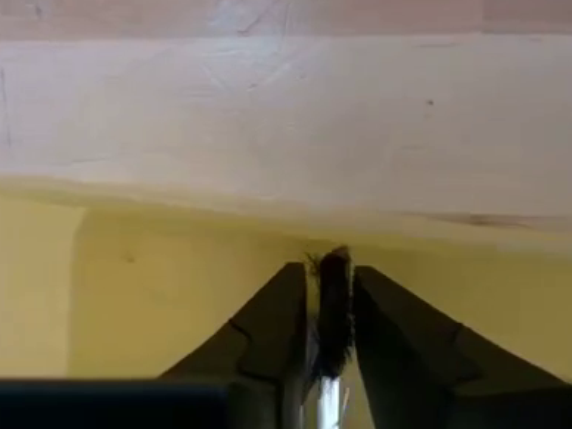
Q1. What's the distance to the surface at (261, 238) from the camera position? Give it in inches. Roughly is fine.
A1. Close to 5 inches.

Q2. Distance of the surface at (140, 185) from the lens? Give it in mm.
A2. The depth is 131 millimetres.

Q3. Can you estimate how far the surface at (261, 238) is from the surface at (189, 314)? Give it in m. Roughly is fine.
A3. 0.03 metres or so.

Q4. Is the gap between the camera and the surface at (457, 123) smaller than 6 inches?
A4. Yep

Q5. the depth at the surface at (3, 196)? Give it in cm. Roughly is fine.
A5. Around 14 centimetres.

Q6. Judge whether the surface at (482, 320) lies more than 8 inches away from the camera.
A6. Nope

